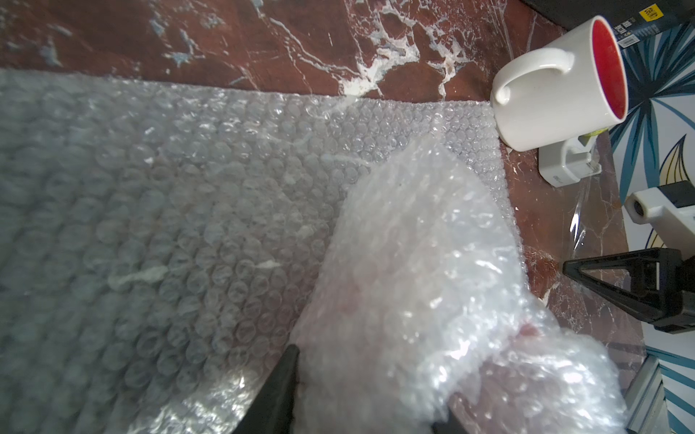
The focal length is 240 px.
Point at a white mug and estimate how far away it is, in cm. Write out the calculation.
Location: (558, 97)
Opposite edges: (545, 46), (573, 137)
Apparent size = sqrt((573 - 545)^2 + (137 - 46)^2) = 95 px
Actual size: about 8.4 cm
Distance from the camera = focal length * actual size / apparent size = 240 * 8.4 / 95 = 21.2 cm
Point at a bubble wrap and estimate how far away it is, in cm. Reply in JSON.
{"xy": [172, 192], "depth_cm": 11.3}
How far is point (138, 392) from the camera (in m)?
0.101
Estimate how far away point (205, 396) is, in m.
0.112
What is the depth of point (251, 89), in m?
0.135
